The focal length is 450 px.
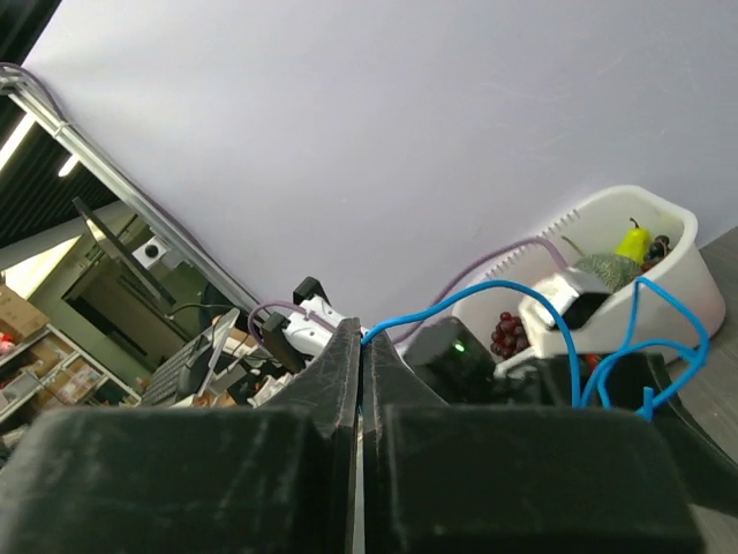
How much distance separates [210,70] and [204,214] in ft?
0.79

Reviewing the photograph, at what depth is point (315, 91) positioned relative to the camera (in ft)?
2.31

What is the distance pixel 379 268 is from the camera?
822 mm

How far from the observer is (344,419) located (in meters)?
0.07

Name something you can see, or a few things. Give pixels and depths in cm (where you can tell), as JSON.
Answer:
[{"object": "cardboard box", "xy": [13, 313], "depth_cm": 327.3}, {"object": "blue cable", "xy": [484, 285]}]

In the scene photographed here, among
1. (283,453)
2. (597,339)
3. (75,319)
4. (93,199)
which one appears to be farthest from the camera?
(75,319)

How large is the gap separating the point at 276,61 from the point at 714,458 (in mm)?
707

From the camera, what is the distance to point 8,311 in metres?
3.26

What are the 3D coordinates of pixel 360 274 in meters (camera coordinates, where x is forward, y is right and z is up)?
(0.831, -0.019, 0.005)

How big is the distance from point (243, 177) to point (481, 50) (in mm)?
430

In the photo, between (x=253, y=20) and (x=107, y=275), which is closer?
(x=253, y=20)

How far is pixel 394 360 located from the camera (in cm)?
10.7

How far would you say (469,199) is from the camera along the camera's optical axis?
75.4 centimetres

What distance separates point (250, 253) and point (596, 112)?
62.1cm

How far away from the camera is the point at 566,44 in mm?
645

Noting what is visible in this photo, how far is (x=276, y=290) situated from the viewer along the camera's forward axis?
86.3 centimetres

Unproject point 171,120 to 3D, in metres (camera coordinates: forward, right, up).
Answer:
(0.746, -0.332, 0.259)

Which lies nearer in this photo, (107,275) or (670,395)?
(670,395)
